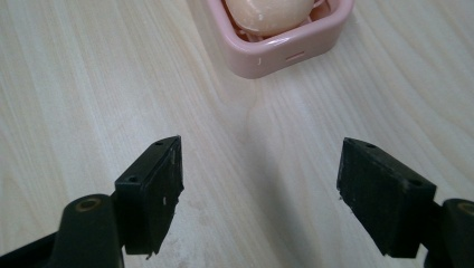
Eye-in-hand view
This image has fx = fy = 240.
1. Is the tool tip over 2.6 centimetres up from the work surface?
yep
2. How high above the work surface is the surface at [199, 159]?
0.0 centimetres
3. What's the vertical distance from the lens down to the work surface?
16.5 centimetres
